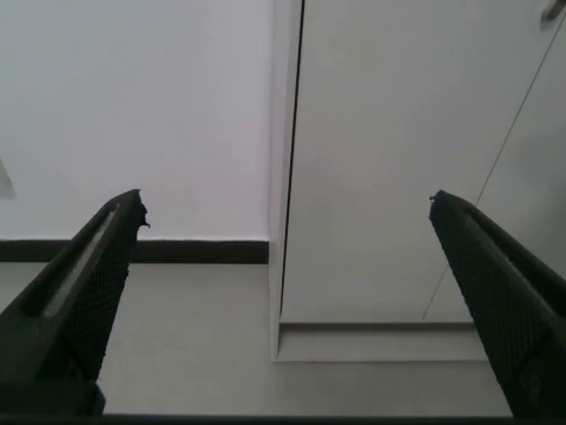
Input: depth from camera for the floor seen at column 177, row 319
(Unit: centimetres) Number only.
Output: 73.7
Input: Please report the distance between the lens and the spot at column 364, row 224. (Unit: centimetres) Number only.
Output: 48.3
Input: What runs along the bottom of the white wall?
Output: A dark baseboard runs along the bottom of the white wall.
Input: Assess if the spot at column 321, row 308 is at a larger distance from the camera than the spot at column 4, row 281. Yes or no?
Output: No.
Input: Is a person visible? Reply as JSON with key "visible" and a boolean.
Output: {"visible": false}
Input: Is the spot at column 63, row 145 or the spot at column 350, row 79 the nearer one?
Output: spot at column 350, row 79
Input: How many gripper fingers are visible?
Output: Two gripper fingers
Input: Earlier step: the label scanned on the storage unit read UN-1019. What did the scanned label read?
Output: The scanned label read UN-1019.
